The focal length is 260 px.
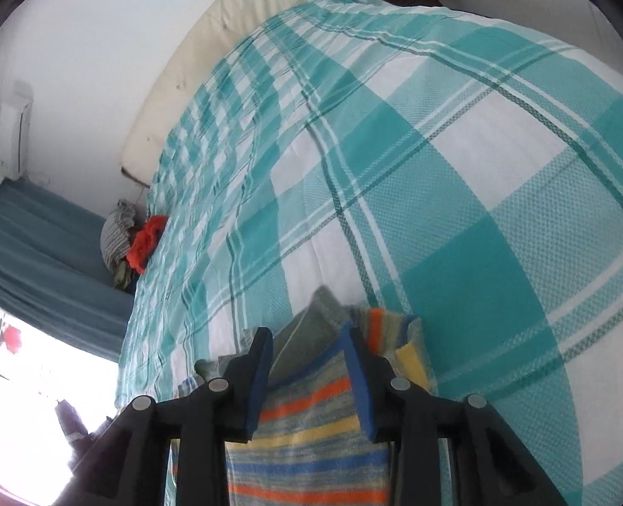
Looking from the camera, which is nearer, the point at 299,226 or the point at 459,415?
the point at 459,415

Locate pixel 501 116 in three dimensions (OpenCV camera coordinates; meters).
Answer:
(0.119, -0.087, 0.114)

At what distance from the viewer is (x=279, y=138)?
0.37m

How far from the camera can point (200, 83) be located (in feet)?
3.45

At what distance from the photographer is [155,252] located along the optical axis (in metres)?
1.09

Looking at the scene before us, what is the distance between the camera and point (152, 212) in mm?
1530

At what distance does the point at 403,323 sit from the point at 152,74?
1727 mm

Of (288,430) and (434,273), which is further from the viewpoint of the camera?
(288,430)

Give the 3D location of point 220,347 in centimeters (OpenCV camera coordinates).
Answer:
(-9.9, 10.3, 25.8)

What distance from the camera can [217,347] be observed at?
26.3cm

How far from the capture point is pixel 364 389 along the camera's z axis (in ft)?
0.26

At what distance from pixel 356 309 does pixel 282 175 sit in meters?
0.20

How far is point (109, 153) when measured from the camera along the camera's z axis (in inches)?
55.88

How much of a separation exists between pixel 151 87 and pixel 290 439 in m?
1.76

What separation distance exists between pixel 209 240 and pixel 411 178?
1.073 ft

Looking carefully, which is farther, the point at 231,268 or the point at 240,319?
the point at 231,268

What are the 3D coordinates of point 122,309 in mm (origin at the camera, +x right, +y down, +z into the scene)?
(-1511, 435, 1642)

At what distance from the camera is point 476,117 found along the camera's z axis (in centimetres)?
12.9

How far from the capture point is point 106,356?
1507 mm

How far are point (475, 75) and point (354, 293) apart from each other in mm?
191

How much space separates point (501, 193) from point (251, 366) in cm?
14.6

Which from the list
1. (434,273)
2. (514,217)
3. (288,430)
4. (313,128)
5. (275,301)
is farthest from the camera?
(313,128)

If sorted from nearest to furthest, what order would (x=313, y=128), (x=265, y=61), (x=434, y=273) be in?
(x=434, y=273) → (x=313, y=128) → (x=265, y=61)
